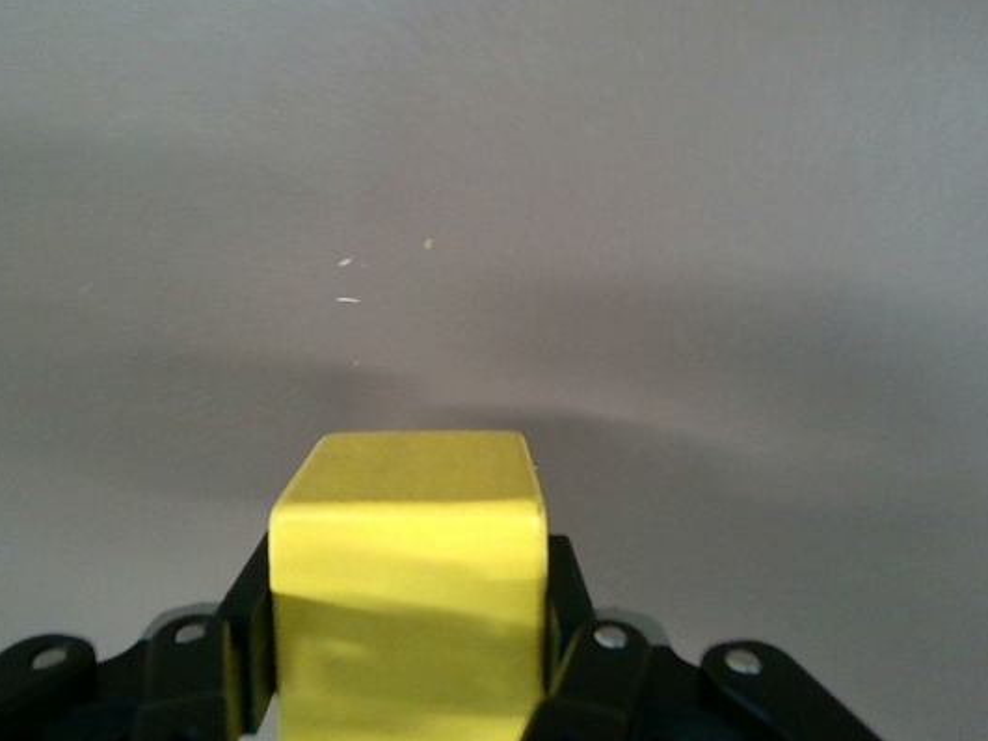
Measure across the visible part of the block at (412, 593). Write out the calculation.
True span ≈ 4.9 cm
Edge pixels: (272, 593), (544, 593)
Span in pixels = 544 − 272 = 272 px
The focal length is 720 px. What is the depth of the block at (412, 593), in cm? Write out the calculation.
Distance = focal length × true span / span in pixels = 720 × 4.9 / 272 = 13.0 cm
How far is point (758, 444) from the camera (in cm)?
23.6
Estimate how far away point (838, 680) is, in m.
0.254
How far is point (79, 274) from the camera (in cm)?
23.7
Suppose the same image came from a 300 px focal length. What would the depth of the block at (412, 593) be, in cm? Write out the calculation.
Distance = focal length × true span / span in pixels = 300 × 4.9 / 272 = 5.4 cm
